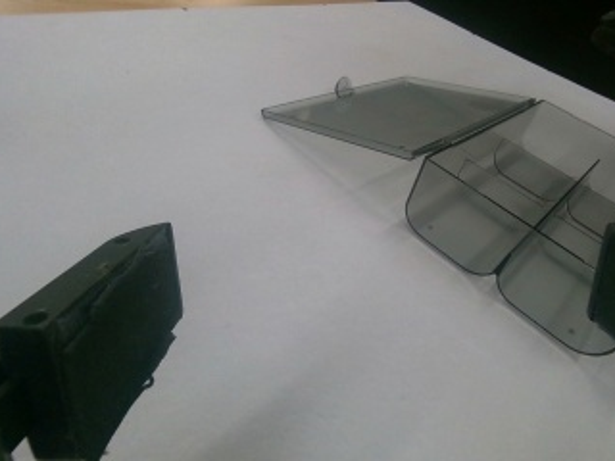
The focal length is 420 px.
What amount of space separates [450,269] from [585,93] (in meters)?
0.453

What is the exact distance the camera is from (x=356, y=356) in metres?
0.169

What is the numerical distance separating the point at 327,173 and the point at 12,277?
164mm

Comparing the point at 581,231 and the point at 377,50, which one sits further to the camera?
the point at 377,50

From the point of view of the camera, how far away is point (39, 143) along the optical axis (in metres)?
0.225

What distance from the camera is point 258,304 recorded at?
0.178 meters

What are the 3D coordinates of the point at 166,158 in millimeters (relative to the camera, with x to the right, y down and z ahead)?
(-77, -40, 237)

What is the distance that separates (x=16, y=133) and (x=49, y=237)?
8.2 centimetres

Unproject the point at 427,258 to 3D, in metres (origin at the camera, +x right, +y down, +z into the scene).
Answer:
(0.065, 0.015, 0.220)

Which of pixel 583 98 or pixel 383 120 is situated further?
pixel 583 98

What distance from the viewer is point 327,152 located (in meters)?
0.277

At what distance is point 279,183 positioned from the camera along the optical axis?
0.795 feet

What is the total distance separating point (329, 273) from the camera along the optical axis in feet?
0.651

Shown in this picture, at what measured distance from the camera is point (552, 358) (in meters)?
0.187

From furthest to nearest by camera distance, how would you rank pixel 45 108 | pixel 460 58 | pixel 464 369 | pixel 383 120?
pixel 460 58 → pixel 383 120 → pixel 45 108 → pixel 464 369

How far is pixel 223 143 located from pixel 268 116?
0.154 feet

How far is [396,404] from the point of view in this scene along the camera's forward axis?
15.6 cm

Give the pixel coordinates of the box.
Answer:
(548, 221)
